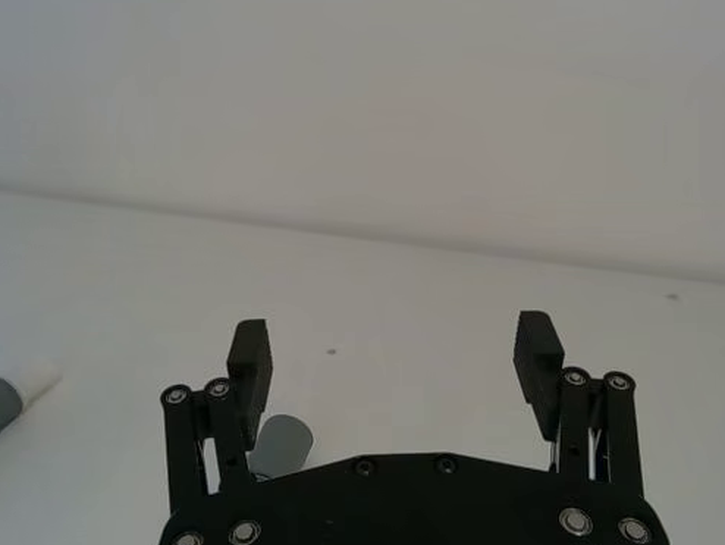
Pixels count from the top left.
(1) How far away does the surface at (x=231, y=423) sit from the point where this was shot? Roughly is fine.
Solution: Approx. 15 cm
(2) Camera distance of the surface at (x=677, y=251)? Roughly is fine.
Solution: Approx. 46 cm
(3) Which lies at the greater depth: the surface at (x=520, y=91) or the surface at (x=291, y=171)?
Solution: The surface at (x=291, y=171)
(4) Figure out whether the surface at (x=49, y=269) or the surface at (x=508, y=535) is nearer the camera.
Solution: The surface at (x=508, y=535)
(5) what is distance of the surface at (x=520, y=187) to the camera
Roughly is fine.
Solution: Approx. 48 cm
